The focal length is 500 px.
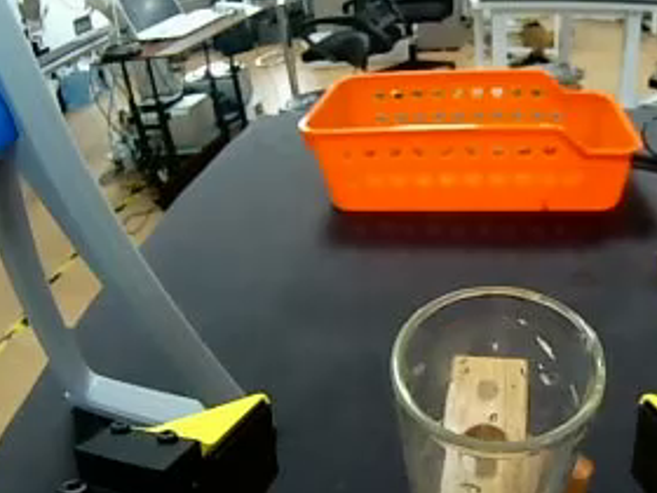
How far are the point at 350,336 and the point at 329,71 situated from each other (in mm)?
3303

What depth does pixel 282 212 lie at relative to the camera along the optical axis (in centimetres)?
48.8

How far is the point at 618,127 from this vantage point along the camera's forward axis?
400 millimetres

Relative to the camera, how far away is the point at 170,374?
0.340 m

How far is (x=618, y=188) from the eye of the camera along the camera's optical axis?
37.3 cm

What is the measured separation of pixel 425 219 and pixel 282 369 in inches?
7.49

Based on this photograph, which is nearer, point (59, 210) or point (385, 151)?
point (59, 210)

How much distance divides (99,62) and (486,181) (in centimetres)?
186.4

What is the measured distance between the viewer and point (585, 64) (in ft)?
9.659

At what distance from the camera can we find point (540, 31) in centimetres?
322.3

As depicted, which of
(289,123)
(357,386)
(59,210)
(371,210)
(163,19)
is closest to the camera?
(59,210)

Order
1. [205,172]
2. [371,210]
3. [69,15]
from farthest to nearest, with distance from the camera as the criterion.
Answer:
[69,15]
[205,172]
[371,210]

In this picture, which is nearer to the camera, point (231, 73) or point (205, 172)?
point (205, 172)

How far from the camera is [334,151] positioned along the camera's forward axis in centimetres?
41.8

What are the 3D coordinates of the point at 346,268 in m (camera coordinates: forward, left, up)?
(0.399, -0.014, -0.018)

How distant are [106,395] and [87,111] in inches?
176.64

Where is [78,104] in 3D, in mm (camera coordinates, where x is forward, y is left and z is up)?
(4379, 2559, 1320)

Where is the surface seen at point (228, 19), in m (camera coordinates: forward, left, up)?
(1.985, 0.476, 0.958)

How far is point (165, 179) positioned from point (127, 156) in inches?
20.00

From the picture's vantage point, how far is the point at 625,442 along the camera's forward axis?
0.220m

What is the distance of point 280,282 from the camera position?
0.400m

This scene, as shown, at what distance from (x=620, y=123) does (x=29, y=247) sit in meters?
0.478

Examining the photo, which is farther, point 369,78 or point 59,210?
point 369,78
